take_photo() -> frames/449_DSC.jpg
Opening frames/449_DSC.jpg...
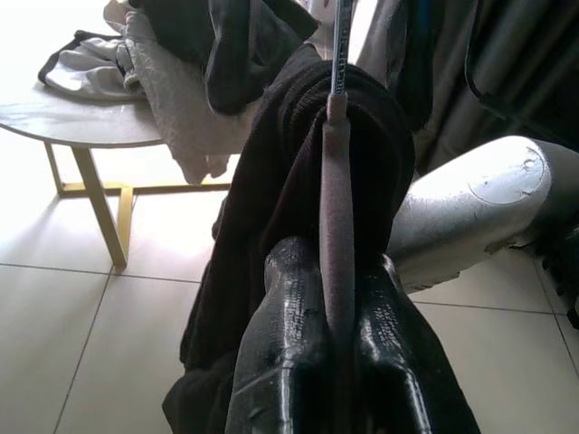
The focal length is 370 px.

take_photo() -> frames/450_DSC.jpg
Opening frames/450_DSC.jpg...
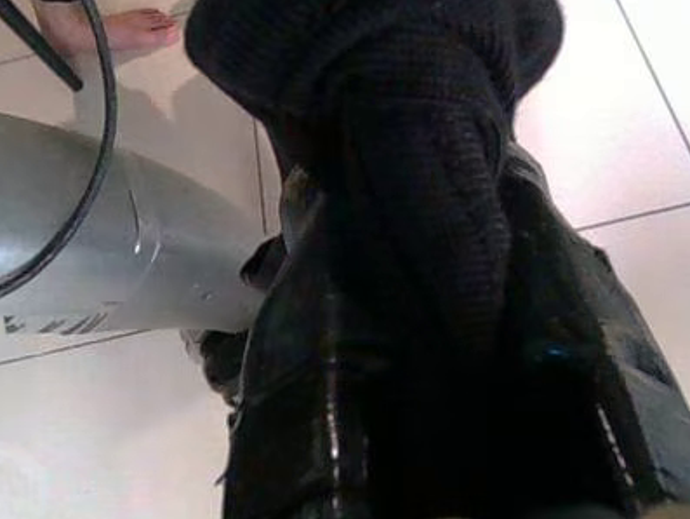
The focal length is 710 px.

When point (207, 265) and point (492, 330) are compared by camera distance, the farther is point (207, 265).
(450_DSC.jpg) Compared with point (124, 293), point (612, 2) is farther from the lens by 63.1 centimetres.
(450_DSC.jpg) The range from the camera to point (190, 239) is 34.9 centimetres.
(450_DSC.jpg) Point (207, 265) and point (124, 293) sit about 4.9 centimetres from each other.
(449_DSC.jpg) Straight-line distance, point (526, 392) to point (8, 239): 128.0 centimetres.
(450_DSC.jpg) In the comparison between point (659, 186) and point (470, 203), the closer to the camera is point (470, 203).
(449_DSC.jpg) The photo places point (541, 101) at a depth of 91.5 centimetres.
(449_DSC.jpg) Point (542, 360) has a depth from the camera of 87.6 centimetres.
